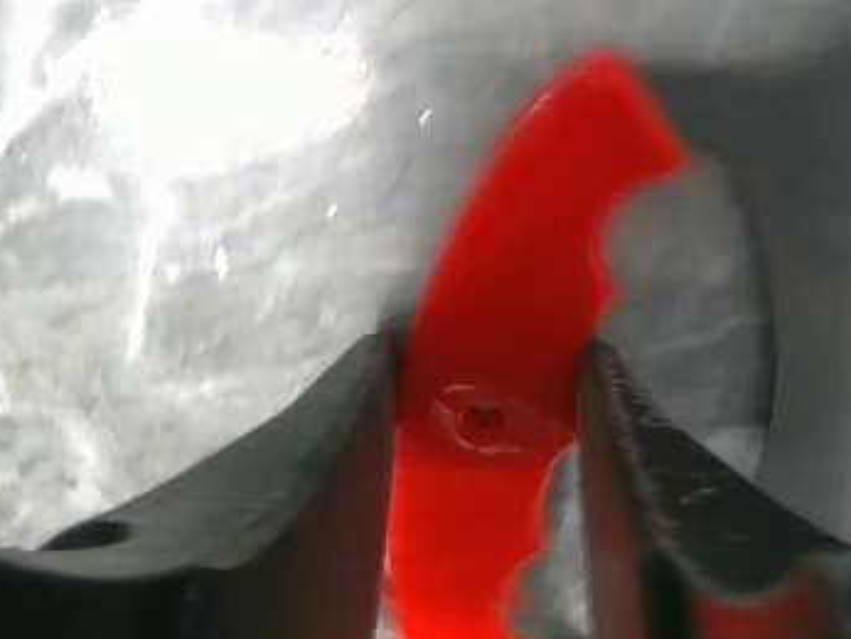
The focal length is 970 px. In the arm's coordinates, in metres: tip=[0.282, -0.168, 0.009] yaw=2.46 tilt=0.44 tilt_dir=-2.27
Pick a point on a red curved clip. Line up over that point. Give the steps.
Red curved clip: pixel (520, 286)
Going straight down, the gripper lands at: (492, 356)
Gap right in the picture: about 0.004 m
Gap up in the picture: about 0.014 m
Picture right, in the arm's axes = (cos(yaw), sin(yaw)) = (cos(2.46), sin(2.46)) = (-0.777, 0.630)
Picture up, in the arm's axes = (-sin(yaw), cos(yaw)) = (-0.630, -0.777)
Move = gap right * picture right + gap up * picture up = 0.004 * (-0.777, 0.630) + 0.014 * (-0.630, -0.777) = (-0.012, -0.008) m
Goal = tip + move = (0.282, -0.168) + (-0.012, -0.008) = (0.270, -0.176) m
Length of the move = sqrt((-0.012)^2 + (-0.008)^2) = 0.014 m
Already lined up (within 0.02 m)? 0.014 < 0.02, so yes
